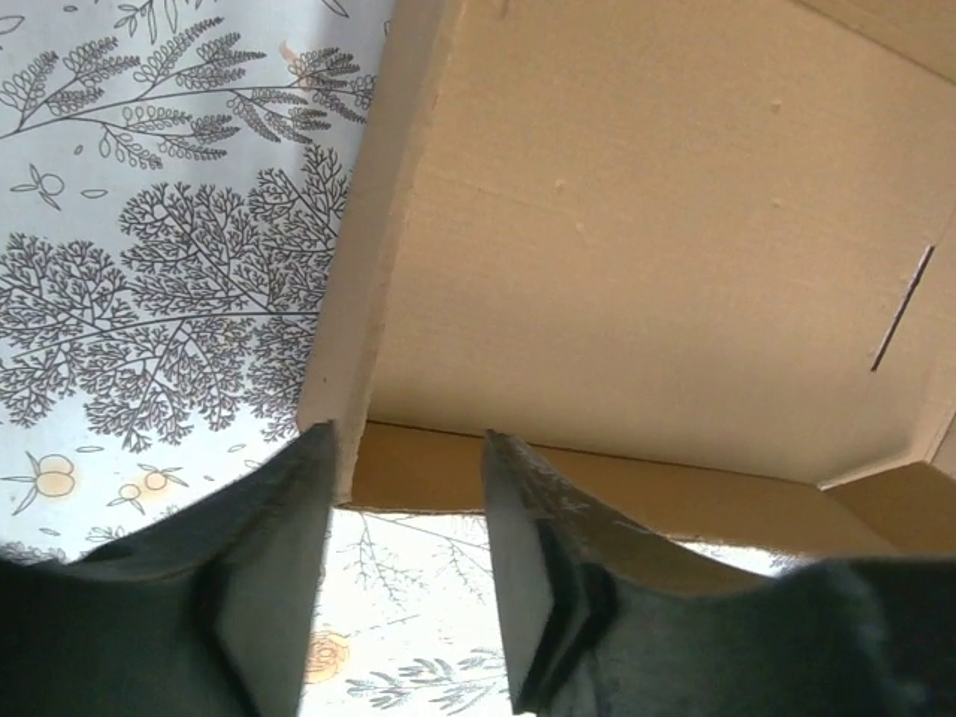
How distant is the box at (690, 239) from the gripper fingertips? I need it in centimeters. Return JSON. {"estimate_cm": 15.6}
